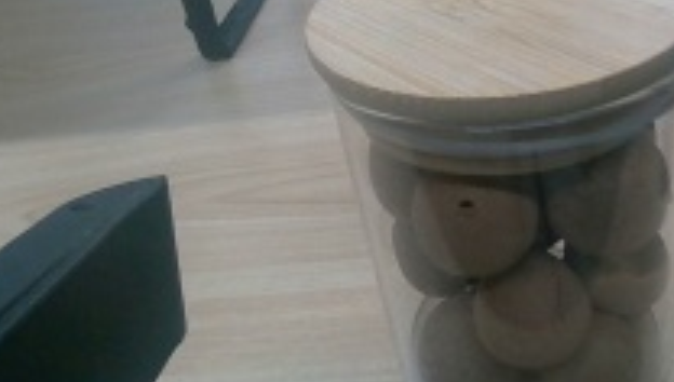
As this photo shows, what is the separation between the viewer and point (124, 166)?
28.5 cm

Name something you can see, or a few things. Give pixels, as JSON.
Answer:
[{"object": "glass jar", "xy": [516, 250]}, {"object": "flat round bamboo lid", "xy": [507, 27]}]

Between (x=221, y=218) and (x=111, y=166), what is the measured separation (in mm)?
64

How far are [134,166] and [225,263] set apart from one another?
0.249 ft

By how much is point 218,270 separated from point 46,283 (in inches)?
6.14

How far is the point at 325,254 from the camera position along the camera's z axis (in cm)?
22.3

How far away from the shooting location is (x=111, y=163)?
290 millimetres

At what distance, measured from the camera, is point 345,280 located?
21.2cm

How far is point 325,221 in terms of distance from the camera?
23.6 centimetres

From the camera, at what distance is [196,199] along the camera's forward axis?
0.260 metres

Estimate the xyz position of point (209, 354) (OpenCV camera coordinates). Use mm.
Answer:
(-33, 44, 200)

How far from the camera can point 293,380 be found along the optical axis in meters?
0.186

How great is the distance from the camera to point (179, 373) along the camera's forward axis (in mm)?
197

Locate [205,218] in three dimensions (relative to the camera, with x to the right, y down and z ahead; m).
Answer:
(-0.043, 0.009, 0.250)
